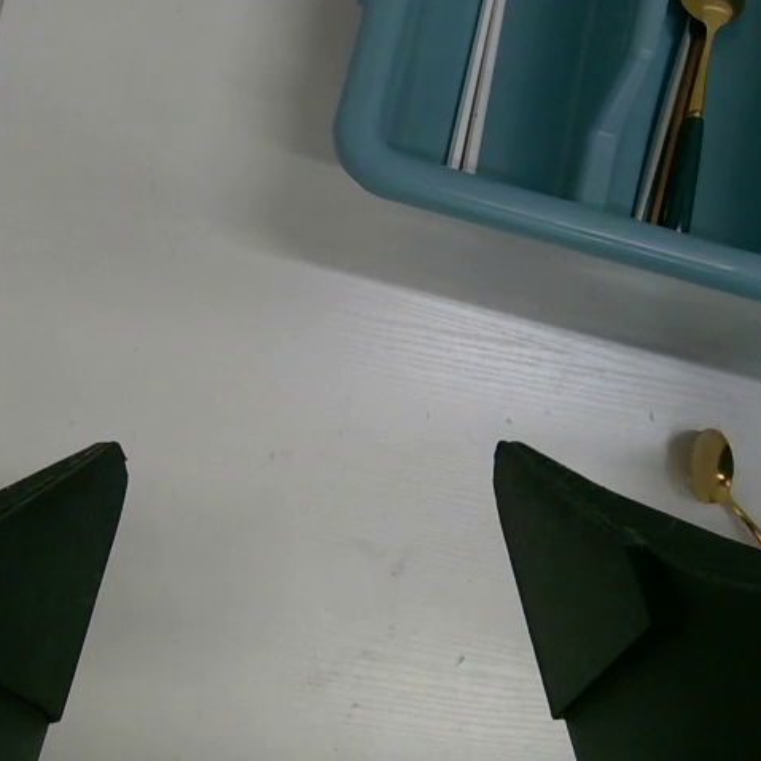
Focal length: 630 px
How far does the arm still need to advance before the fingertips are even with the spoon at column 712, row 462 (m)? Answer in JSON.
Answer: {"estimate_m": 0.114}
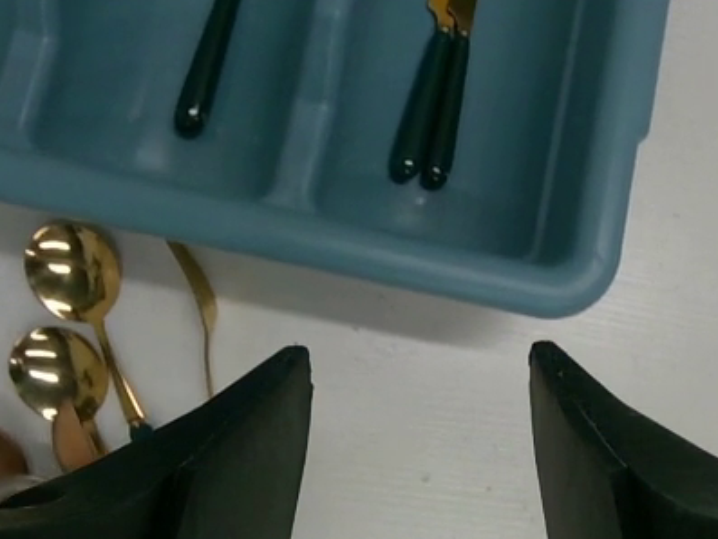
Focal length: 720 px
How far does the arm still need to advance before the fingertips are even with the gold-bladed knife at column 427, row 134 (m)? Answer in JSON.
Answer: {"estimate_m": 0.205}
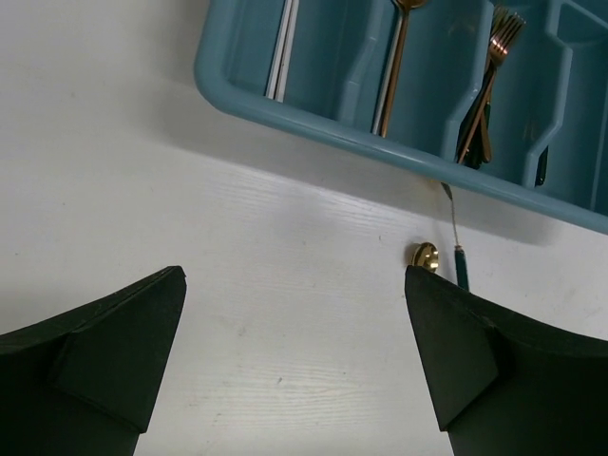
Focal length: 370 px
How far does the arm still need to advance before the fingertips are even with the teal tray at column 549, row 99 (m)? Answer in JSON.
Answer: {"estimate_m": 0.293}
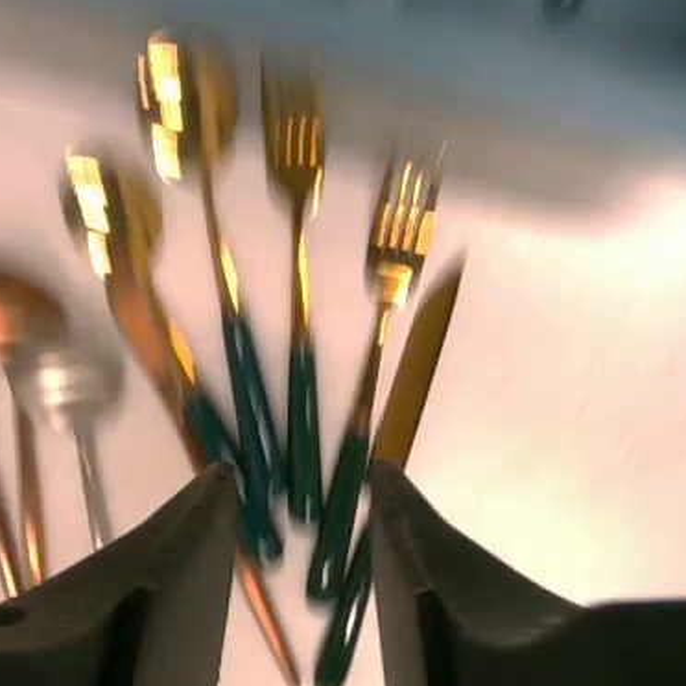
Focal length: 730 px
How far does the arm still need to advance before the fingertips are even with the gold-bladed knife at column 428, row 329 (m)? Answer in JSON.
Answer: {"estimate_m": 0.128}
